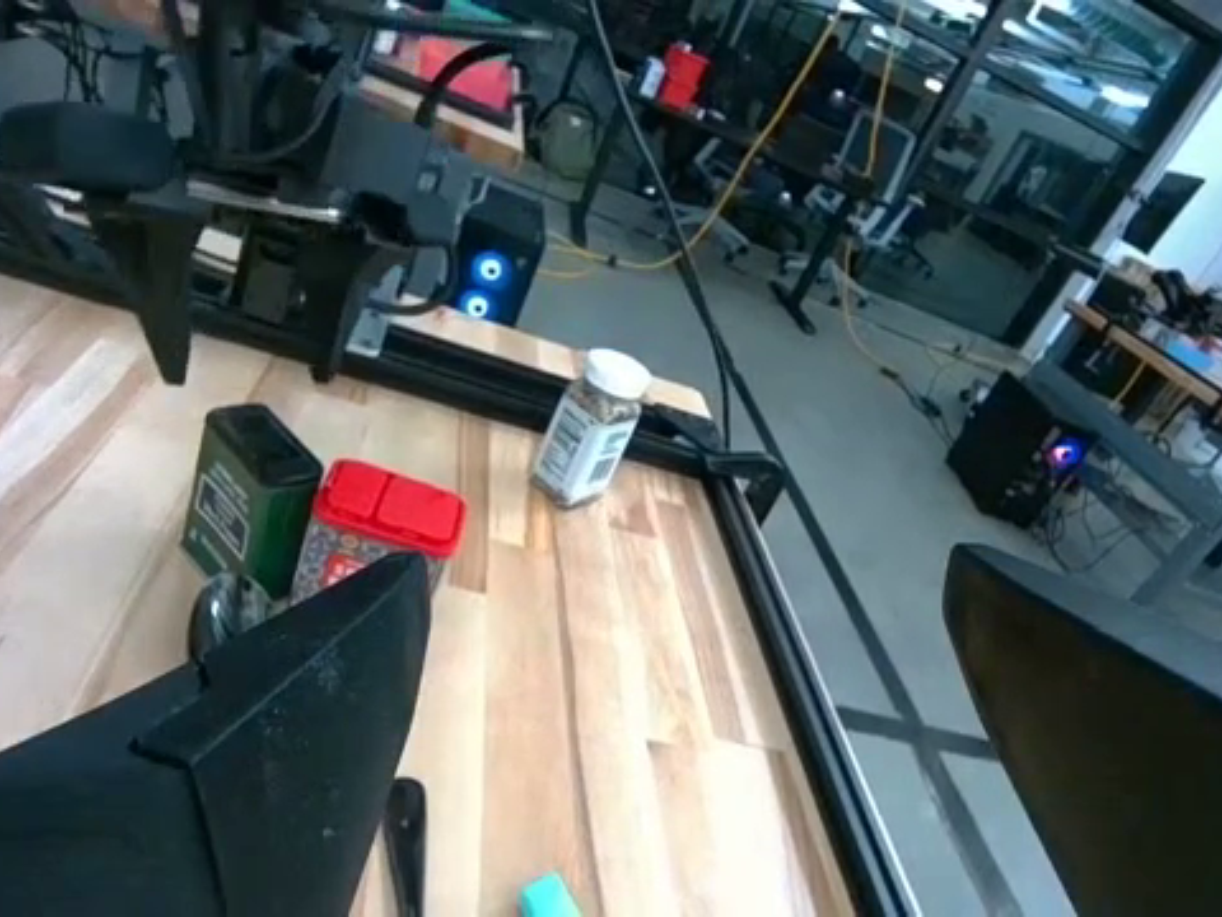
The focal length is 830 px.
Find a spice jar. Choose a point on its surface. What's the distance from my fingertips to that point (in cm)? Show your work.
Where the fingertips would meet: at (710, 596), depth ≈ 10.9 cm
Spice jar: at (596, 411), depth ≈ 55.0 cm
Ahead = object depth - fingertip depth = 55.0 - 10.9 = 44.1 cm
Right of the fingertips ≈ -3.2 cm
Down from the fingertips ≈ -4.7 cm
Total distance = √(ahead² + right² + down²) = √(44.1² + (-3.2)² + (-4.7)²) = 44.5 cm
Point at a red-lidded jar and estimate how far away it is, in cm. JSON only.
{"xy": [383, 513], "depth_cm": 37.0}
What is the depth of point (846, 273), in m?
5.167
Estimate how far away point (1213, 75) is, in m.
4.363
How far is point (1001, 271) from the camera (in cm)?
521.5
